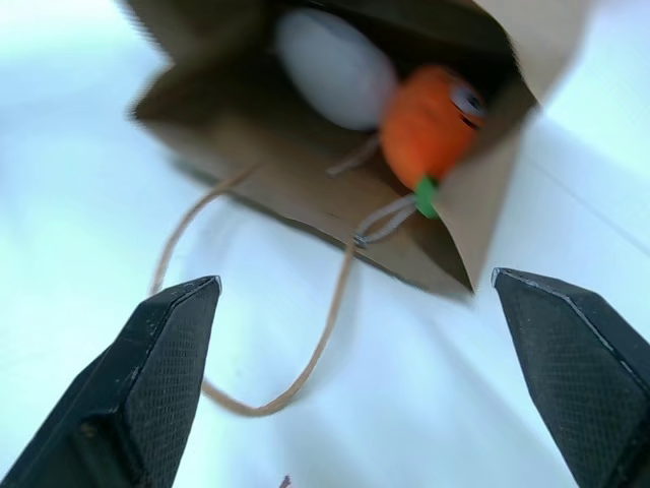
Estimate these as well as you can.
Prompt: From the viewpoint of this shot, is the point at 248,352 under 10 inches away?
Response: Yes.

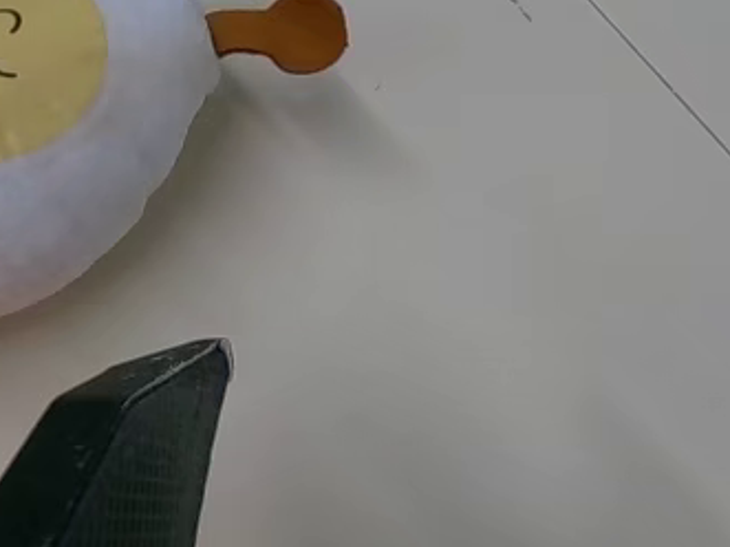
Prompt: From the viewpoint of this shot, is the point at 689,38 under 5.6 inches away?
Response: No.

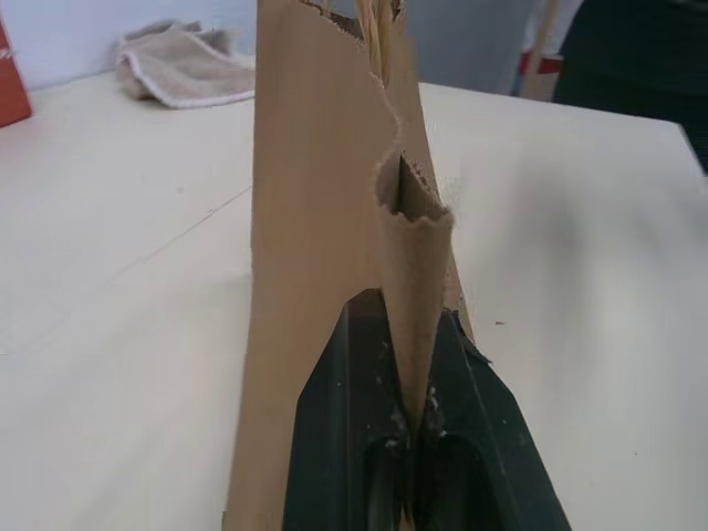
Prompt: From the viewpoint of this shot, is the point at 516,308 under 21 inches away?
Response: Yes.

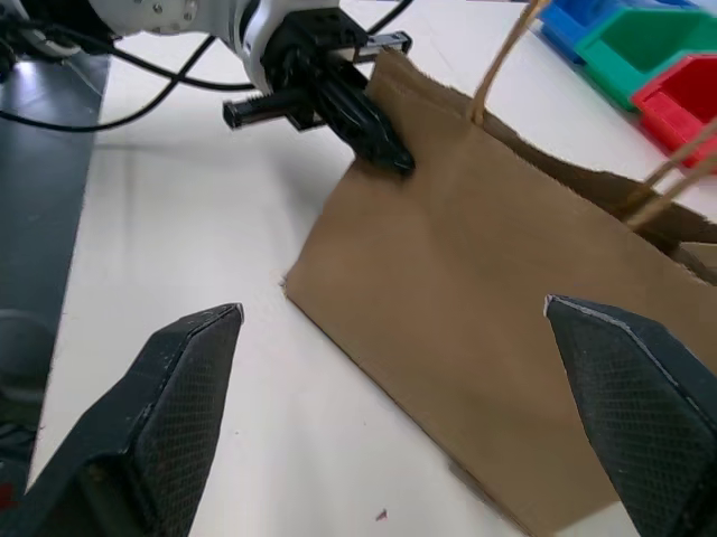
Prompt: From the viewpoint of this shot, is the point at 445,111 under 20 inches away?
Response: Yes.

